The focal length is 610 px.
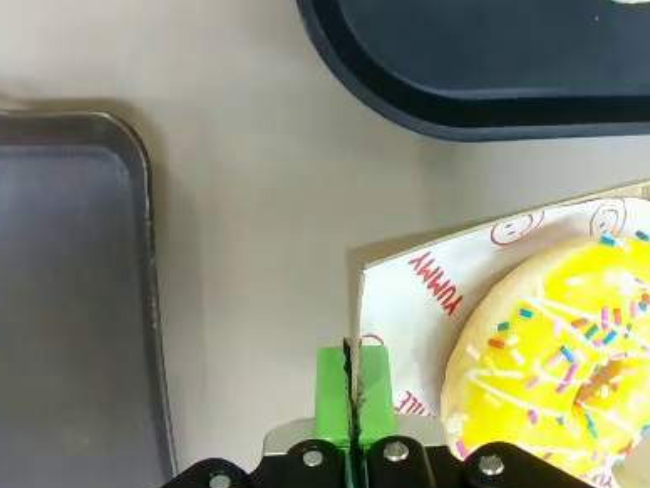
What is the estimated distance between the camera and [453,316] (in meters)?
0.16

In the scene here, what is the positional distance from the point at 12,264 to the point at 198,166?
12.8cm

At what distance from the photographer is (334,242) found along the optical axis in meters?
0.32

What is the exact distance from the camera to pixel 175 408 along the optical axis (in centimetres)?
35.1

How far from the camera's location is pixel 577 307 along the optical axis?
153 mm

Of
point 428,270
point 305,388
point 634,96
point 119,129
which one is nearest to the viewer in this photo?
point 428,270

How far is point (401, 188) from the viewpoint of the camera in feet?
1.03

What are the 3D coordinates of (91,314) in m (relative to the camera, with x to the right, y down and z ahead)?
(-0.134, 0.042, 0.329)

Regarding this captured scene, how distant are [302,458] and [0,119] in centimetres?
26.2

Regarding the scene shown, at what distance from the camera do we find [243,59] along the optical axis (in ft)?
0.97

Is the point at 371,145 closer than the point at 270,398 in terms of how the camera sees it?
Yes

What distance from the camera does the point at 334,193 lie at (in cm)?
31.5

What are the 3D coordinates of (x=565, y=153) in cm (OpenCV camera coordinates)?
(13.0, -4.8, 30.9)

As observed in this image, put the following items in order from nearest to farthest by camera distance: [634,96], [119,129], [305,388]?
1. [634,96]
2. [119,129]
3. [305,388]

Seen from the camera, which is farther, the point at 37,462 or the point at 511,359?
the point at 37,462

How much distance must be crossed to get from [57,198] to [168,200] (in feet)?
0.21

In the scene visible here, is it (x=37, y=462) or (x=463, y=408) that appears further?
(x=37, y=462)

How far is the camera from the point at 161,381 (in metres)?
0.34

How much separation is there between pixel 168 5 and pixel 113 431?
0.25 meters

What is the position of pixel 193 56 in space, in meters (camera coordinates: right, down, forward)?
(-0.068, -0.095, 0.296)

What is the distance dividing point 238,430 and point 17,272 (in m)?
0.16

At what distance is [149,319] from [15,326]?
0.09 m

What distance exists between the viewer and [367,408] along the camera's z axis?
0.12 metres
